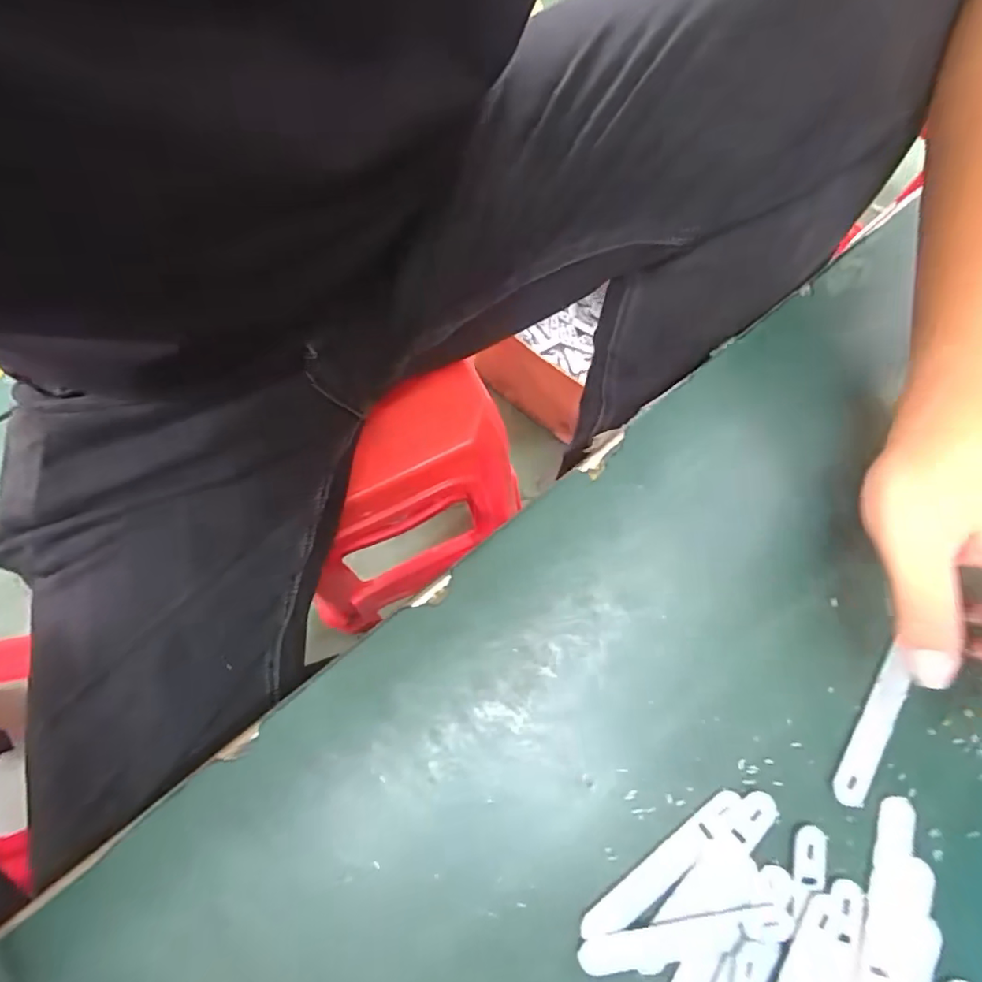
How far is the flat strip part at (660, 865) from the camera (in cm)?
26.0
